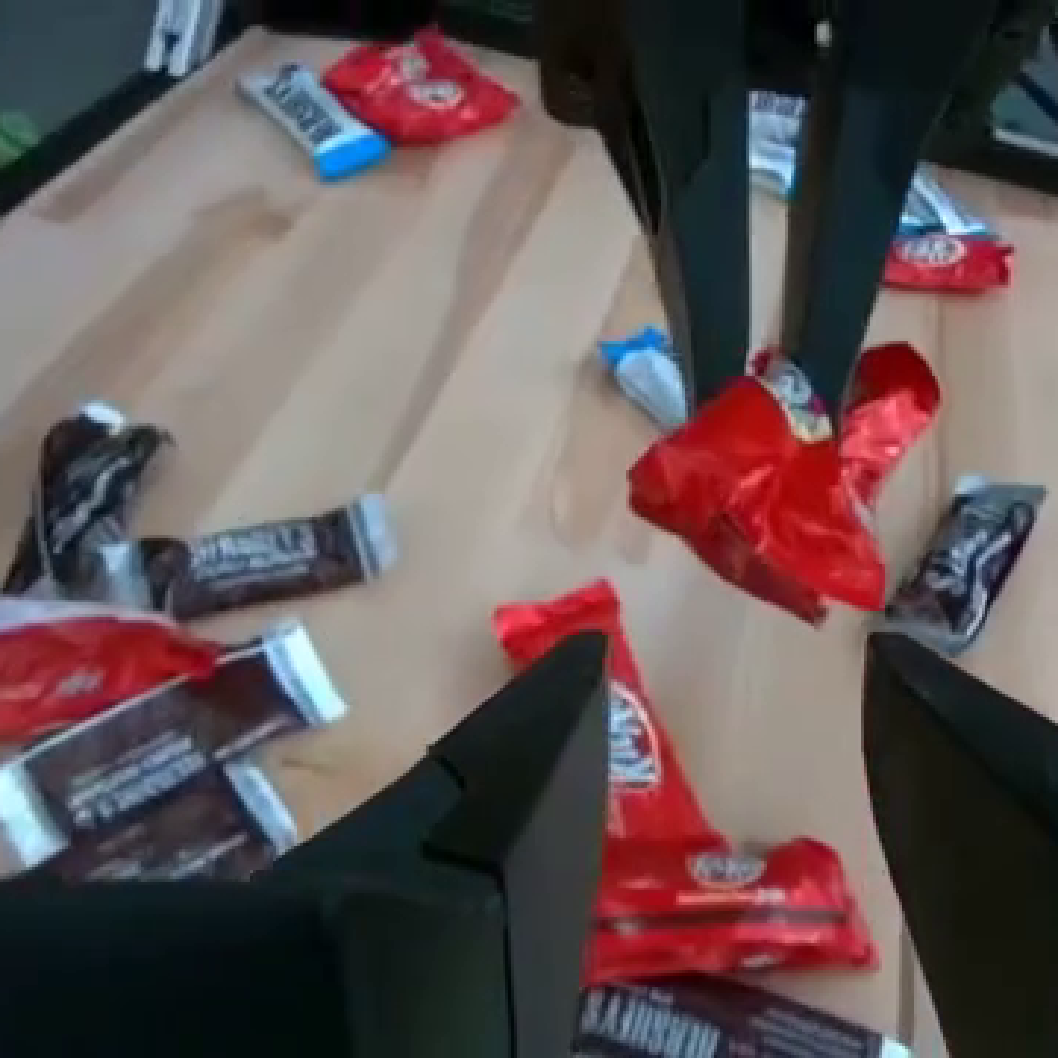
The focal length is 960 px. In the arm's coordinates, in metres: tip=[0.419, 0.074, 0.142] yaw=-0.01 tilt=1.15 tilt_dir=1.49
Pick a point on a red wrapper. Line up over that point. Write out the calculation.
Red wrapper: at (409, 86)
Where the gripper would land: below the picture
Error right in the picture ≈ -0.119 m
Error up in the picture ≈ 0.396 m
Picture right, in the arm's axes = (cos(yaw), sin(yaw)) = (cos(-0.01), sin(-0.01)) = (1.000, -0.010)
Picture up, in the arm's axes = (-sin(yaw), cos(yaw)) = (0.010, 1.000)
Move = error right · picture right + error up · picture up = -0.119 · (1.000, -0.010) + 0.396 · (0.010, 1.000) = (-0.115, 0.397) m
New position = tip + move = (0.419, 0.074) + (-0.115, 0.397) = (0.304, 0.471) m
Length of the move = √((-0.115)² + 0.397²) = 0.413 m
Lined up before moving (within 0.02 m)? 0.413 ≥ 0.02, so no
